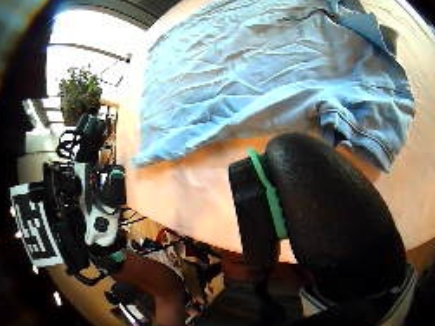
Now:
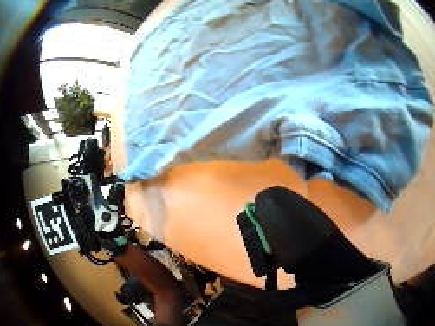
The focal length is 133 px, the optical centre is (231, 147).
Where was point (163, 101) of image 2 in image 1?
[199, 87]
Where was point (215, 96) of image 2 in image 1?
[258, 86]
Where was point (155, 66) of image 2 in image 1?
[186, 56]
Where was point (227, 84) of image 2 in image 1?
[269, 78]
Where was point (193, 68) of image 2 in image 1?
[235, 61]
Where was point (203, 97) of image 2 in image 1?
[247, 86]
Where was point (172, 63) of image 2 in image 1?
[210, 55]
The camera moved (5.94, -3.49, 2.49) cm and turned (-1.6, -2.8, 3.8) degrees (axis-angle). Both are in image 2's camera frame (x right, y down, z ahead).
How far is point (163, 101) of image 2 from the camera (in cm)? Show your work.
In image 1: (199, 87)
Lens distortion: too large to triangulate
Depth by eye ~ 20.2 cm
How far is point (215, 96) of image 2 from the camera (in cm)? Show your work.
In image 1: (258, 86)
Lens distortion: small
Without the rotation = (258, 86) rotated by (1.6, 2.8, -3.8) degrees = (261, 79)
Disparity in x = 261 - 215 = 46 px
Pixels from centre = 261 - 231 = 30 px
Depth = (focal length * move right - pixels from centre * move ahead) / disparity = (133 * 5.94 - 30 * 2.49) / 46 = (790.02 - 74.7) / 46 = 715.32 / 46 = 15.6 cm
